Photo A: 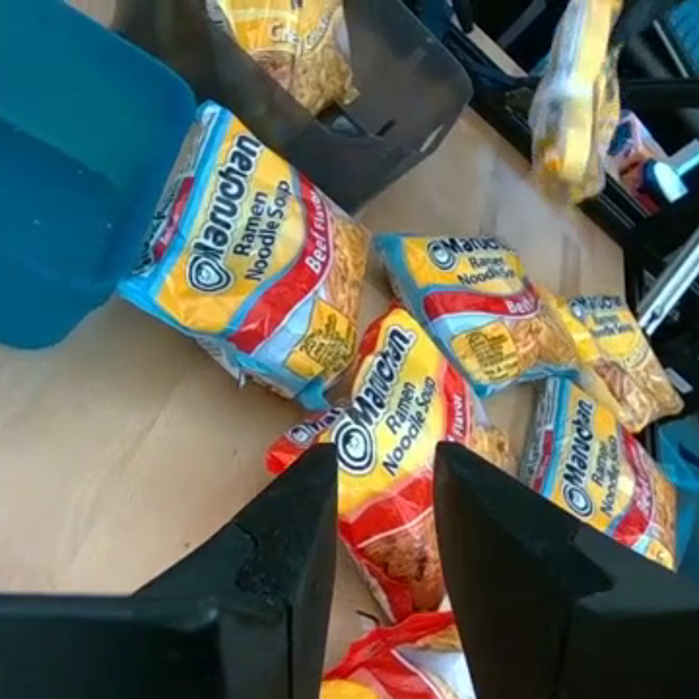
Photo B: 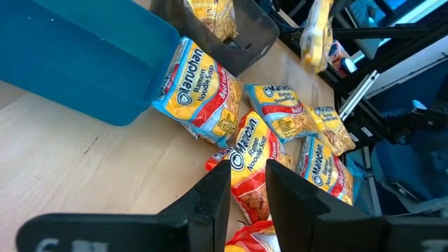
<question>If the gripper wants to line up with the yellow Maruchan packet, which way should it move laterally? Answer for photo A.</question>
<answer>right</answer>
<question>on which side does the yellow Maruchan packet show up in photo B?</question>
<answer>right</answer>
